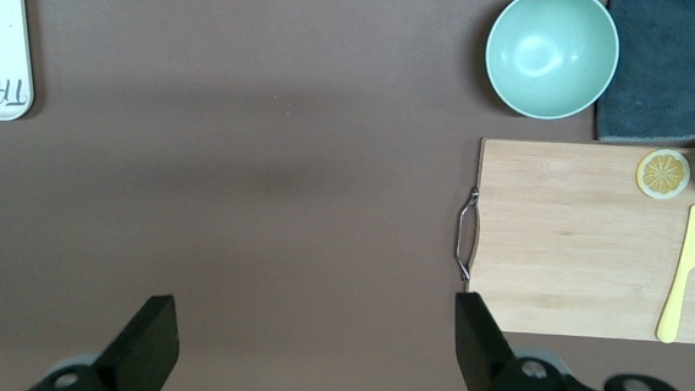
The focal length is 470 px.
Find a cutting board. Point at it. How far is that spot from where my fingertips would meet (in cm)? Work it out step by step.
Where the fingertips would meet: at (317, 301), depth ≈ 16.4 cm
Cutting board: at (578, 252), depth ≈ 54.9 cm
Forward = object depth - fingertip depth = 54.9 - 16.4 = 38.5 cm
Right of the fingertips ≈ 28.0 cm
Down from the fingertips ≈ 8.4 cm
Straight-line distance = √(forward² + right² + down²) = √(38.5² + 28.0² + 8.4²) = 48.3 cm
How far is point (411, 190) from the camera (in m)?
0.555
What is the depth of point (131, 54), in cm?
53.8
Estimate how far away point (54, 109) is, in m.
0.551
